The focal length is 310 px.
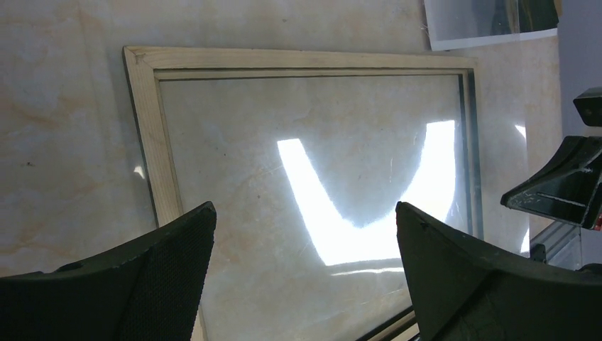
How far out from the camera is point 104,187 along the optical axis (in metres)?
0.212

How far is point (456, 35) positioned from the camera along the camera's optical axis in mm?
423

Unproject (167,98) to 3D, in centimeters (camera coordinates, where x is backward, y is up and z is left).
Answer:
(-23.2, 5.5, 10.5)

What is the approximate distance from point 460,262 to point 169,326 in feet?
0.299

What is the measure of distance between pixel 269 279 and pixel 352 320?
0.125 meters

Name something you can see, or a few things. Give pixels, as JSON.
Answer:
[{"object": "clear pane", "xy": [319, 163]}]

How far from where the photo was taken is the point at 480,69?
18.37 inches

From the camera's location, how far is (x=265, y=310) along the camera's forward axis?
28.5 centimetres

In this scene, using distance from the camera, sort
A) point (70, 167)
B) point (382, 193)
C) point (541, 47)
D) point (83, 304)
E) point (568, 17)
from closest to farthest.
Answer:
1. point (83, 304)
2. point (70, 167)
3. point (382, 193)
4. point (541, 47)
5. point (568, 17)

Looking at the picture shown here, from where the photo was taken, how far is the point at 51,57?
7.63 inches

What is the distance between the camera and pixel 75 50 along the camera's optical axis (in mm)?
200

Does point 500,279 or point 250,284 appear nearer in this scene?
point 500,279

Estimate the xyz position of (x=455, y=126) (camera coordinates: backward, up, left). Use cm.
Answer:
(-43.6, 6.3, -21.3)

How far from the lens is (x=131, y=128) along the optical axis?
0.220 m

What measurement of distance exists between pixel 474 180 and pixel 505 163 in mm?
101

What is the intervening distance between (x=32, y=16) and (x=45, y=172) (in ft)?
0.318

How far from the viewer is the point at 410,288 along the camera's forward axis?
0.127 meters

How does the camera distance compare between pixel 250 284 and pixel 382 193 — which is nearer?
pixel 250 284
